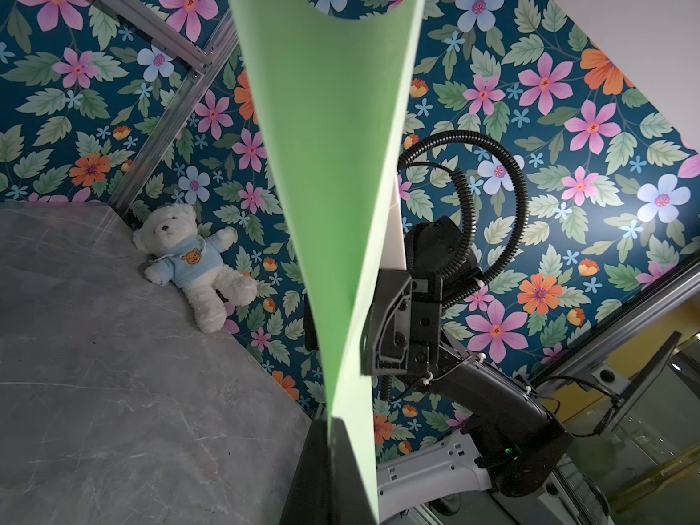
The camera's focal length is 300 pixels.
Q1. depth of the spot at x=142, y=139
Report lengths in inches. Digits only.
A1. 27.1

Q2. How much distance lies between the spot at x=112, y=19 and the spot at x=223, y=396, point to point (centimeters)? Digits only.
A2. 65.4

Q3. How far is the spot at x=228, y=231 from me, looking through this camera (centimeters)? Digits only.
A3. 74.6

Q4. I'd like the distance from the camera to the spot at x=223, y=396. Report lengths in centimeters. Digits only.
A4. 59.8

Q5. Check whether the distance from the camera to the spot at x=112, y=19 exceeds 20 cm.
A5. Yes

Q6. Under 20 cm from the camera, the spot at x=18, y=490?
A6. No

